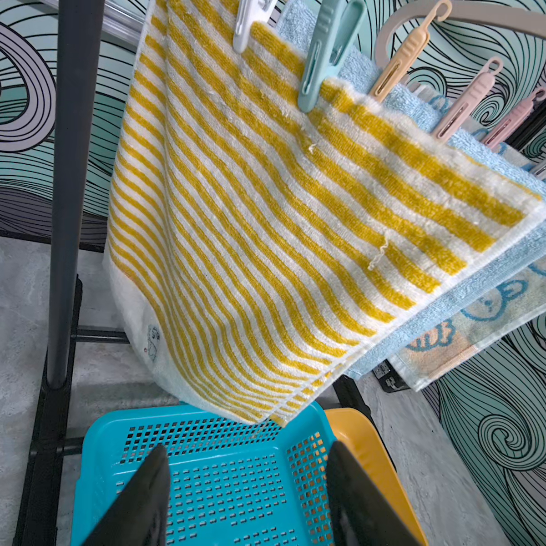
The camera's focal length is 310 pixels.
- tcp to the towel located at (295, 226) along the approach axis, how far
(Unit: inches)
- 5.7 in
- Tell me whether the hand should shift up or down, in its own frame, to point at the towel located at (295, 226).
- up
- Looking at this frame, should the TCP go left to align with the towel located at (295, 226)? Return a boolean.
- false
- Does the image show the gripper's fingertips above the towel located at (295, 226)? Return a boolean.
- false
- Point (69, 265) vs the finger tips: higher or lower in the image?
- higher
